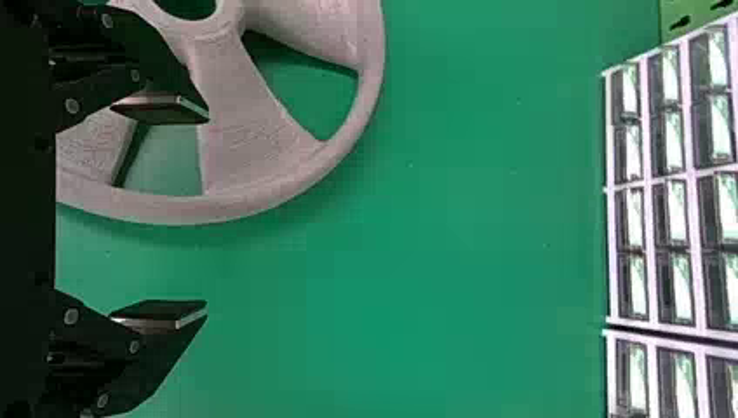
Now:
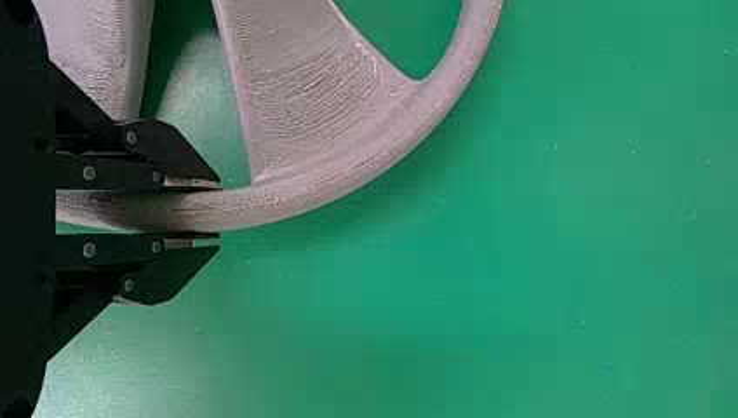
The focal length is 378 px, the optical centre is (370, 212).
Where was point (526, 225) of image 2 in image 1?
[396, 221]
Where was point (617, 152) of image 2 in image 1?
[453, 169]
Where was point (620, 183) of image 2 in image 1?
[458, 190]
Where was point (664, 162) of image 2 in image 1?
[486, 175]
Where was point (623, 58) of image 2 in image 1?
[452, 107]
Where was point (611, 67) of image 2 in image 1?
[445, 113]
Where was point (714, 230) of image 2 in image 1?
[524, 219]
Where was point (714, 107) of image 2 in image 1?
[514, 138]
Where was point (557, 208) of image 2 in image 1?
[417, 208]
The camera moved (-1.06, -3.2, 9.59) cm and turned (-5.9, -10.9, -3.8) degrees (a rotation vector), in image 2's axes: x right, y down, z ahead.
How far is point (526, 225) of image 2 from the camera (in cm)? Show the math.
In image 1: (396, 221)
Lens distortion: small
Corrected for the turn = (396, 221) rotated by (5.9, 10.9, 3.8) degrees = (471, 186)
Disparity in x = 471 − 526 = -55 px
Pixels from centre = 471 − 370 = 101 px
Depth = (focal length × move right − pixels from centre × move ahead) ÷ disparity = (378 × (-1.06) − 101 × 9.59) ÷ (-55) = (-400.68 − 968.59) ÷ (-55) = -1369.27 ÷ (-55) = 24.9 cm
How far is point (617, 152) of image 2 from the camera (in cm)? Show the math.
In image 1: (453, 169)
Lens distortion: small
Corrected for the turn = (453, 169) rotated by (5.9, 10.9, 3.8) degrees = (539, 133)
Disparity in x = 539 − 617 = -78 px
Pixels from centre = 539 − 370 = 169 px
Depth = (focal length × move right − pixels from centre × move ahead) ÷ disparity = (378 × (-1.06) − 169 × 9.59) ÷ (-78) = (-400.68 − 1620.71) ÷ (-78) = -2021.39 ÷ (-78) = 25.9 cm
